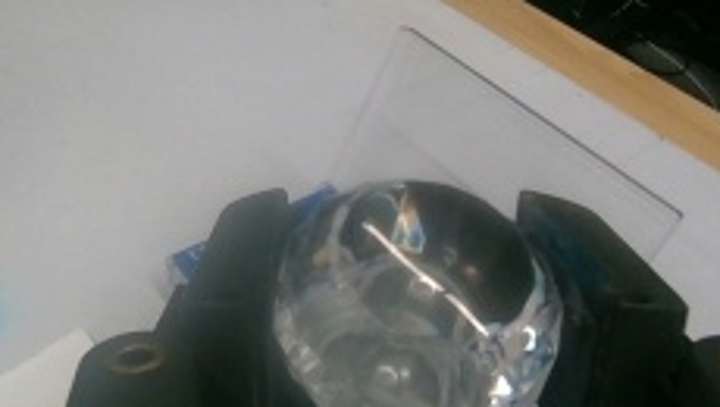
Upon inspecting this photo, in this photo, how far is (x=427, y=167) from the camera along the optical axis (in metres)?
0.294

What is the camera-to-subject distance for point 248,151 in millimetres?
361

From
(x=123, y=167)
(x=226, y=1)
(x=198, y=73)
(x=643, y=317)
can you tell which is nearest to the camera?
(x=643, y=317)

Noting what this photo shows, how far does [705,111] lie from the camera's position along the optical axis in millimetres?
486

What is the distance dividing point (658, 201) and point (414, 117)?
106 mm

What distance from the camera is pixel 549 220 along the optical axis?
96 millimetres

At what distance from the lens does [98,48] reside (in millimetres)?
413

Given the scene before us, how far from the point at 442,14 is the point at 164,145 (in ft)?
0.797

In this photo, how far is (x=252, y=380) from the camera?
76 mm

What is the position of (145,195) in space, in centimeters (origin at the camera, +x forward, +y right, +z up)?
(32.8, -10.4, 0.4)

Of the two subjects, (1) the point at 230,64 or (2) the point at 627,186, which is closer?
(2) the point at 627,186

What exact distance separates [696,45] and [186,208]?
1876mm

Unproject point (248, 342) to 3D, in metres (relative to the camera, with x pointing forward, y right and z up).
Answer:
(0.075, -0.012, -0.016)

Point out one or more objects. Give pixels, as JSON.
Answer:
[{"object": "clear glass knob", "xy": [411, 314]}]

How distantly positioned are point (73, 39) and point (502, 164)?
0.287 metres

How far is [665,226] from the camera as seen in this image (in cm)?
23.1

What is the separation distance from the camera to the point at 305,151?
36.7 centimetres

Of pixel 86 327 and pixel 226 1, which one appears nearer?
pixel 86 327
